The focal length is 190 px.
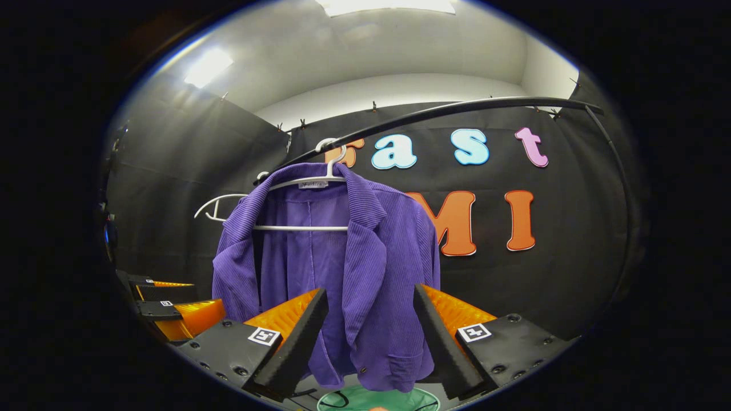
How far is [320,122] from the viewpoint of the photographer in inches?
47.64

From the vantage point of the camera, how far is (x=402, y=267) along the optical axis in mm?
295

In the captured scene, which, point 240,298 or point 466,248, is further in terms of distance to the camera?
point 466,248

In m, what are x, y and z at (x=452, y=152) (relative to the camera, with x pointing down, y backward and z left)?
(-0.345, -0.851, -0.452)

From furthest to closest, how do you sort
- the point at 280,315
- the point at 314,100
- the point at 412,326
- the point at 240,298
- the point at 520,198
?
the point at 314,100 → the point at 520,198 → the point at 412,326 → the point at 240,298 → the point at 280,315

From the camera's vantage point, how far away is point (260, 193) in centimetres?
26.6

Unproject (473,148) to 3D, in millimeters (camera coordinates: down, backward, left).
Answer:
(-378, -821, -578)

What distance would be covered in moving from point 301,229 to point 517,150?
1164 millimetres

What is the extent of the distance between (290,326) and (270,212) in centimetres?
26.8

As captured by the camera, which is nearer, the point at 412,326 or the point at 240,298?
the point at 240,298

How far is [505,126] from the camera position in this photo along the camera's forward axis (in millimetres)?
811

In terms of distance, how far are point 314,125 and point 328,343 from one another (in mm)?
1435

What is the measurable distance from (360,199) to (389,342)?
0.301 metres

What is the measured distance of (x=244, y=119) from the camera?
2.791 feet

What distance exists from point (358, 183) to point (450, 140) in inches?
33.31

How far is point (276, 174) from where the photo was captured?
0.285 meters

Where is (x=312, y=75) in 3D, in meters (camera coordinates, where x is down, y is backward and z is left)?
(-2.112, -1.785, 0.755)

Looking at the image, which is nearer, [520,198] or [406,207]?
[406,207]

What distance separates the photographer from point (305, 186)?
326 millimetres

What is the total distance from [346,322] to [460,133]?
111.6 centimetres

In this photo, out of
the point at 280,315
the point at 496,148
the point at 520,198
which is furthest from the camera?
the point at 496,148

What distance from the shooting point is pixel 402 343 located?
241mm

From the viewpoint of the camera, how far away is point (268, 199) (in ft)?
1.000
